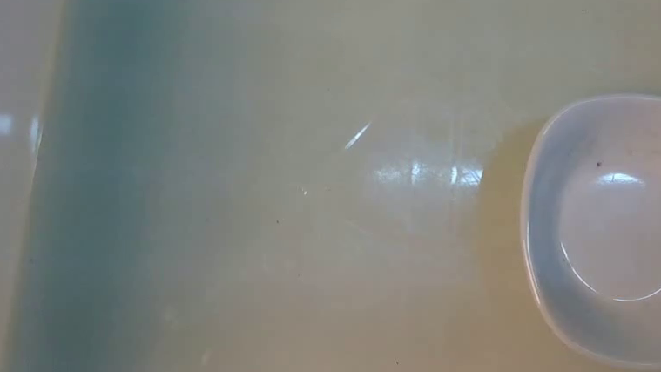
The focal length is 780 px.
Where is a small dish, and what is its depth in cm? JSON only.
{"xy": [641, 206], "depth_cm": 38.4}
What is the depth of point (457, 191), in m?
0.368
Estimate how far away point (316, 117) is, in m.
0.354
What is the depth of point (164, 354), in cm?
32.2
